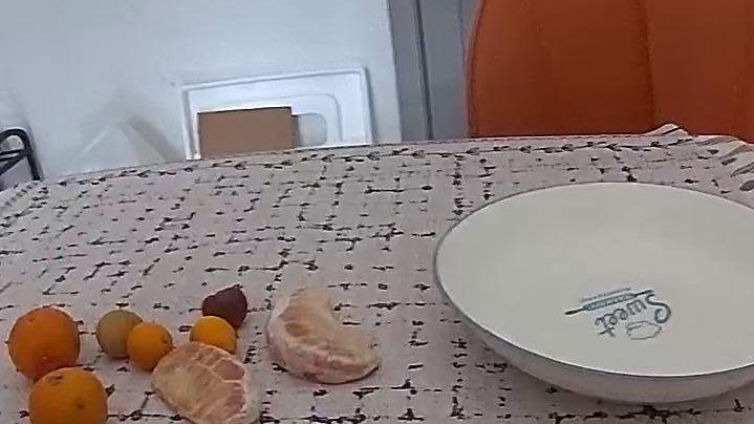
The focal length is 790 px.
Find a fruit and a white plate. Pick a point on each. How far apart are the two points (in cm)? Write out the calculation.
Fruit: pixel (68, 399), depth ~ 35.2 cm
White plate: pixel (609, 290), depth ~ 40.0 cm
Difference across the image ~ 28.2 cm
Depth difference = 40.0 - 35.2 = 4.8 cm
Straight-line distance = sqrt(difference across the image**2 + depth difference**2) = sqrt(28.2**2 + 4.8**2) = 28.6 cm
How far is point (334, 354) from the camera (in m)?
0.371
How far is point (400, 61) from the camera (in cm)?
178.7
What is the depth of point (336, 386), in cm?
37.2
